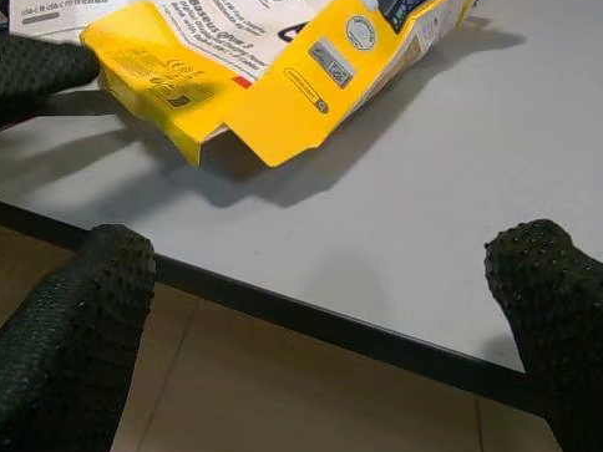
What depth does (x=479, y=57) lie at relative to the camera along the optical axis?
252mm

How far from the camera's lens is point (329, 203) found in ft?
0.601

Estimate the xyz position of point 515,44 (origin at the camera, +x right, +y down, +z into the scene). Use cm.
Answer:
(11.1, -9.5, 26.0)

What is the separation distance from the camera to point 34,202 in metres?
0.199

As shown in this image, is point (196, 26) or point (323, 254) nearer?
point (323, 254)

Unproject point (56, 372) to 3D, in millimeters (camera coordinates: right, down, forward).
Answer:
(-30, 18, 62)

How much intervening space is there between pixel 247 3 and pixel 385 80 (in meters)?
0.089

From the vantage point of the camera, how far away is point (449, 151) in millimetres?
200

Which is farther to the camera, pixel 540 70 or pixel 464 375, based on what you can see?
pixel 540 70

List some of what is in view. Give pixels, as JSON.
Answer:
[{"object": "carton", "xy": [268, 50]}]

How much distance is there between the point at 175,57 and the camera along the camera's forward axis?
20.7cm

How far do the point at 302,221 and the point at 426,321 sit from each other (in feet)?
0.185

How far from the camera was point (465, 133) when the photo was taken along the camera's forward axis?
0.679 feet

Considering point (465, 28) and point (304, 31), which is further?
point (465, 28)

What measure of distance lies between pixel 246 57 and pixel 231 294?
0.101 metres

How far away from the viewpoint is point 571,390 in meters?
0.076

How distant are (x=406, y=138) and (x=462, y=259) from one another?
0.221 feet

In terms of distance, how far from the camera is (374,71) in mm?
195
